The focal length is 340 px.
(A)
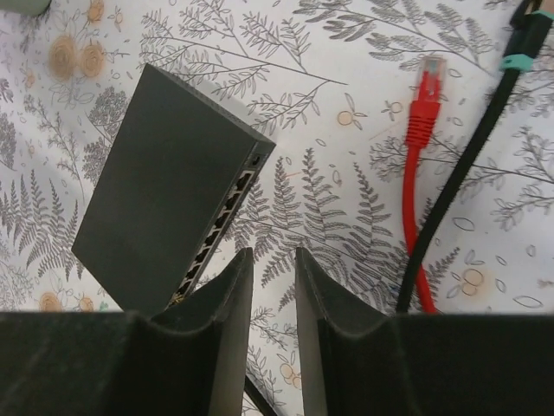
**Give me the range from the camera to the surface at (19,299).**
35.3 centimetres

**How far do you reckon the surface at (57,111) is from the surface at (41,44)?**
6.5 centimetres

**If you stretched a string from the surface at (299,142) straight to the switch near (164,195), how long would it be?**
9.3 centimetres

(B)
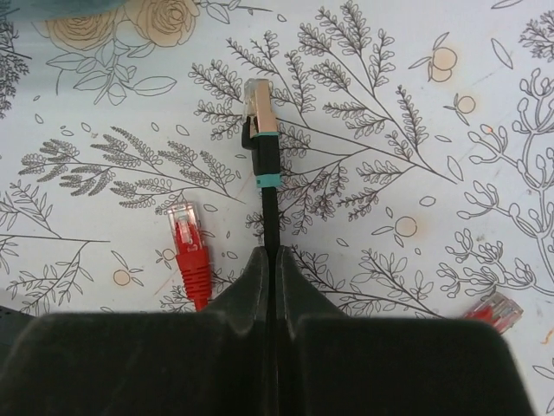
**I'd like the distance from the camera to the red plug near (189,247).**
14.8 centimetres

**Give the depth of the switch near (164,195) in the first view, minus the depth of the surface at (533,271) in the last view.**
8.0 centimetres

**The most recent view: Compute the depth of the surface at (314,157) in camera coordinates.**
14.7 centimetres

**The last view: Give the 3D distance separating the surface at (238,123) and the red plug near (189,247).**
5.8 centimetres

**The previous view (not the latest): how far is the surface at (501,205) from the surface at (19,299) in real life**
43.5 centimetres

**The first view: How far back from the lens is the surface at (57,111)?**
30.6 centimetres

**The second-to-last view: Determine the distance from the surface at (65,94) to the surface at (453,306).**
34.2 centimetres

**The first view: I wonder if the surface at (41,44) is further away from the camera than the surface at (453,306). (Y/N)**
Y

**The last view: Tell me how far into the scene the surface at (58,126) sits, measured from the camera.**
16.1 centimetres

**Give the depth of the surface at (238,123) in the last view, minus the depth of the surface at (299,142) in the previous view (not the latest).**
-5.5 centimetres

